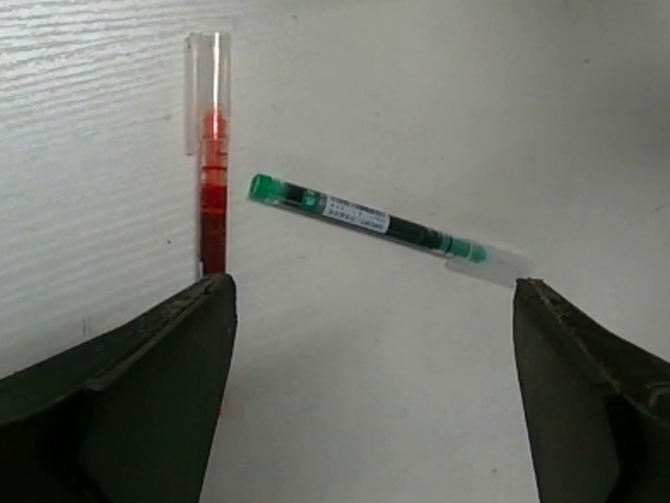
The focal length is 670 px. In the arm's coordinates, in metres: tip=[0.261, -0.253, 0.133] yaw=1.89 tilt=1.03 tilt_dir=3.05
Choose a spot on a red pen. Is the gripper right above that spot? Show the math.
Red pen: at (212, 194)
Spot straight below the gripper: (213, 267)
Error right in the picture ~ -0.001 m
Error up in the picture ~ 0.027 m
Picture right, in the arm's axes = (cos(yaw), sin(yaw)) = (cos(1.89), sin(1.89)) = (-0.314, 0.949)
Picture up, in the arm's axes = (-sin(yaw), cos(yaw)) = (-0.949, -0.314)
Move = error right * picture right + error up * picture up = -0.001 * (-0.314, 0.949) + 0.027 * (-0.949, -0.314) = (-0.025, -0.009) m
New position = tip + move = (0.261, -0.253) + (-0.025, -0.009) = (0.236, -0.262) m
Distance to move = sqrt((-0.025)**2 + (-0.009)**2) = 0.027 m
Lined up (within 0.02 m)? 0.027 >= 0.02, so no
